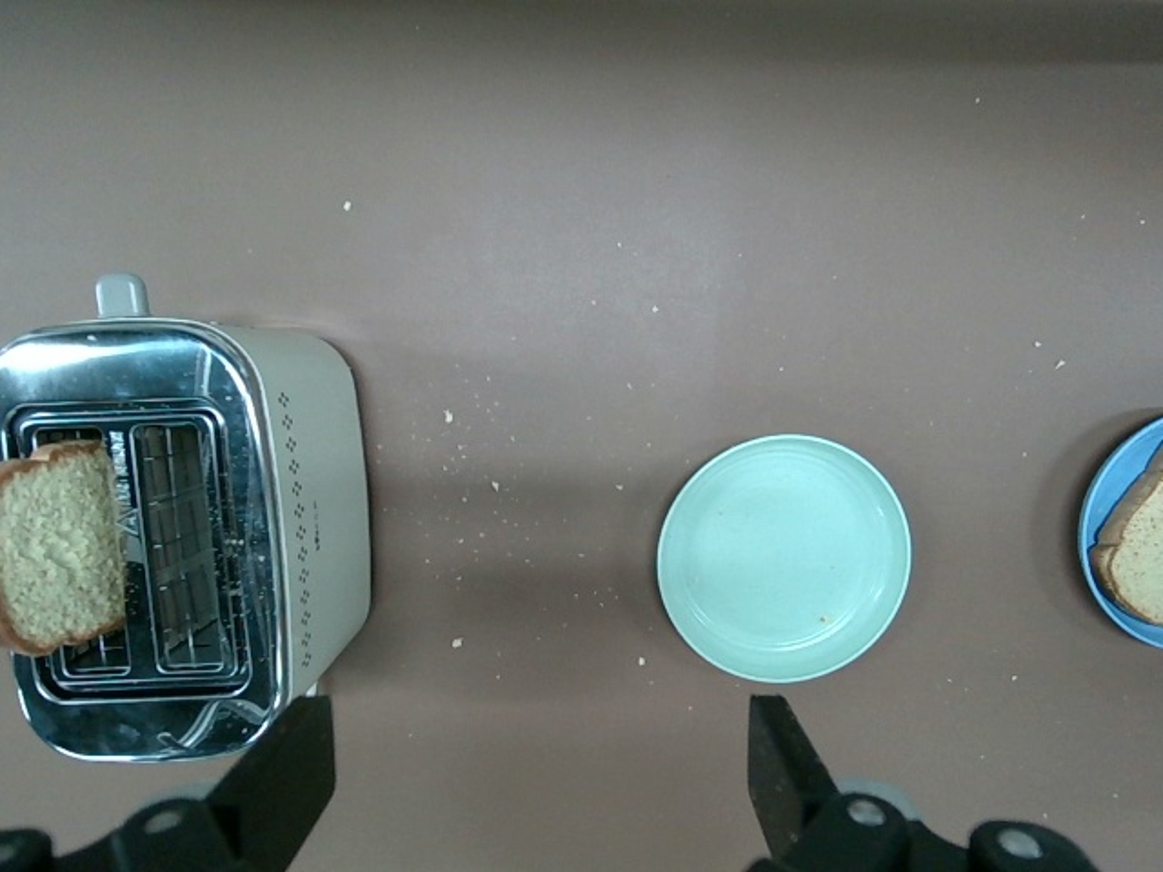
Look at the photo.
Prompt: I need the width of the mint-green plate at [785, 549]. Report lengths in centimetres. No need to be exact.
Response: The estimated width of the mint-green plate at [785, 549] is 20 centimetres.

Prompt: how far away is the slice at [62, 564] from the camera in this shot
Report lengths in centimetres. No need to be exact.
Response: The slice at [62, 564] has a depth from the camera of 36 centimetres.

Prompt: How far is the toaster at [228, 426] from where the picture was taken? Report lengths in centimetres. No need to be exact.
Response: The z-distance from the camera to the toaster at [228, 426] is 37 centimetres.

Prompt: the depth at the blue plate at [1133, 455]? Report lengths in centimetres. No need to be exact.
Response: Along the camera's viewing axis, the blue plate at [1133, 455] is 55 centimetres out.

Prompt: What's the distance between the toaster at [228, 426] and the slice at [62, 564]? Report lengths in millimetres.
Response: The toaster at [228, 426] and the slice at [62, 564] sit about 111 millimetres from each other.

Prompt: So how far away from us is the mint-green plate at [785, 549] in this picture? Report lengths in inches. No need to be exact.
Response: From where the picture was taken, the mint-green plate at [785, 549] is about 22 inches away.

